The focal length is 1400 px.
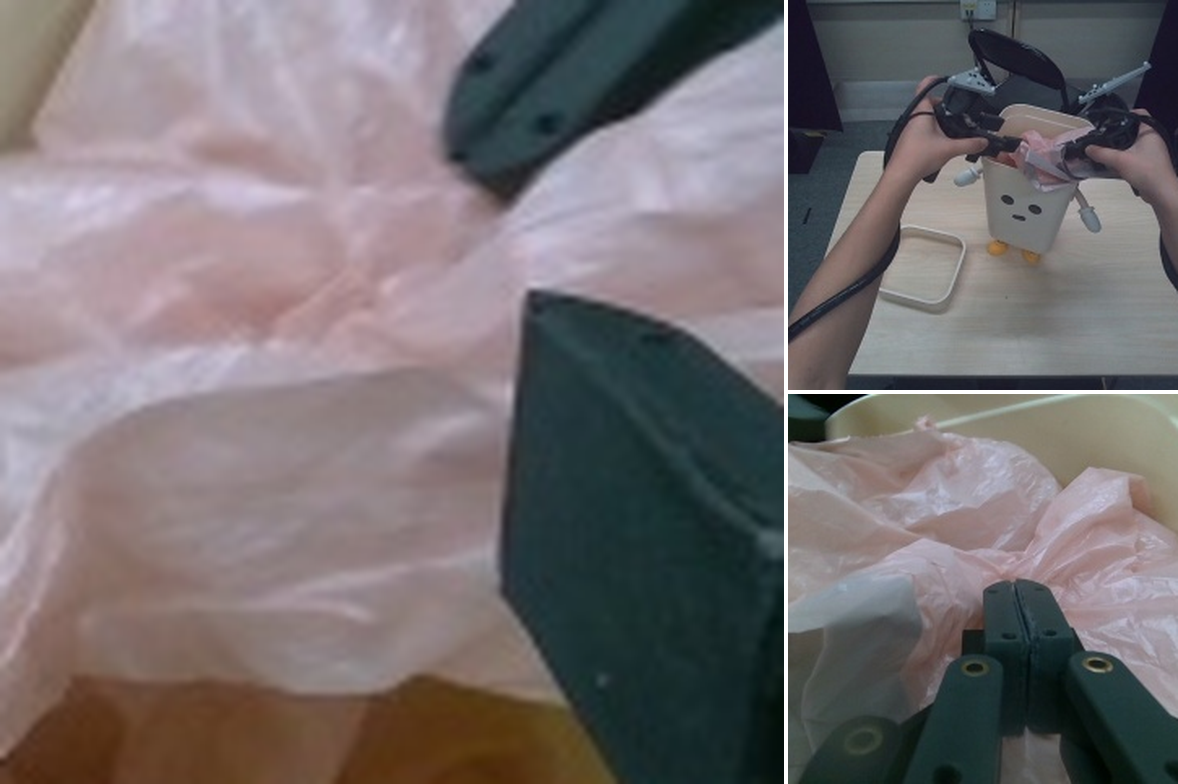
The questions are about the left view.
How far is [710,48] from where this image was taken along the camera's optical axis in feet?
0.544

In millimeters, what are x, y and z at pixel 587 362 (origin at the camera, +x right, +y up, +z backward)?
(12, 2, -94)

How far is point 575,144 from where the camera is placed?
0.168m

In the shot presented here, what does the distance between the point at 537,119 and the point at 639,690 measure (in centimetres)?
9.6

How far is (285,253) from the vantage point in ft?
0.608

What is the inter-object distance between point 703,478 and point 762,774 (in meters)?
0.016

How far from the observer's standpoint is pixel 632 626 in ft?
0.298

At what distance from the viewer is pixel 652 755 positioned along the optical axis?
9.0cm

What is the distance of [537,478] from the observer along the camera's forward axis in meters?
0.103

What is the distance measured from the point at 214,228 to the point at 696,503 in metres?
0.113

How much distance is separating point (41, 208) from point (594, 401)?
11.1 centimetres

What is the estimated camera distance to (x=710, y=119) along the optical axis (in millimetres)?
147

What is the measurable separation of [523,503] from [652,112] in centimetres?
6.5

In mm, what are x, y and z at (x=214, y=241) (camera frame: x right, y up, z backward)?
(-24, 20, -185)

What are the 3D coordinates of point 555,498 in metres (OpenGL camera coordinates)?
(0.010, -0.007, -0.100)

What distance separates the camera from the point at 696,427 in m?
0.087

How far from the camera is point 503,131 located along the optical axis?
6.85 inches
